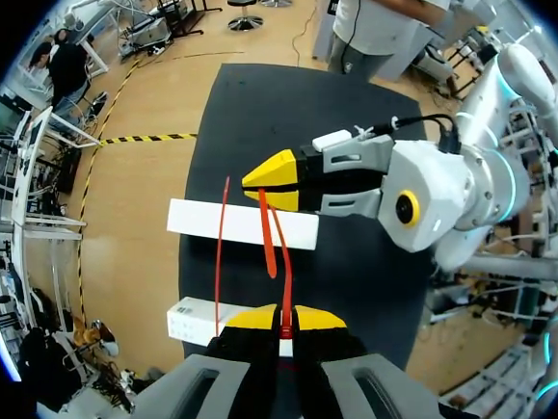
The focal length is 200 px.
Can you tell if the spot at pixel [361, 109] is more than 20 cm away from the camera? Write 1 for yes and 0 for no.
1
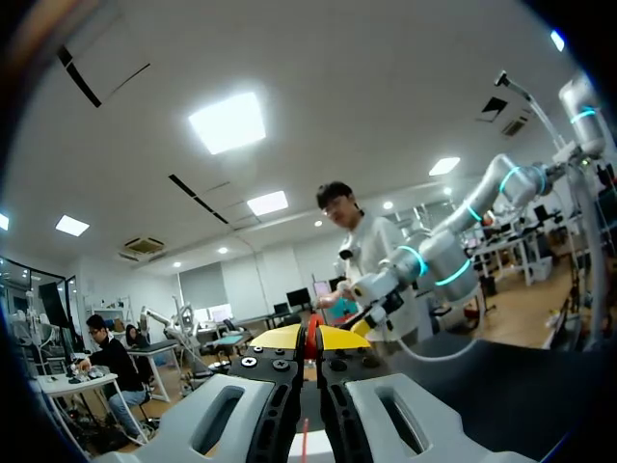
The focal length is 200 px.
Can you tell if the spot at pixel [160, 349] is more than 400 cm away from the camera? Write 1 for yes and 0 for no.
0
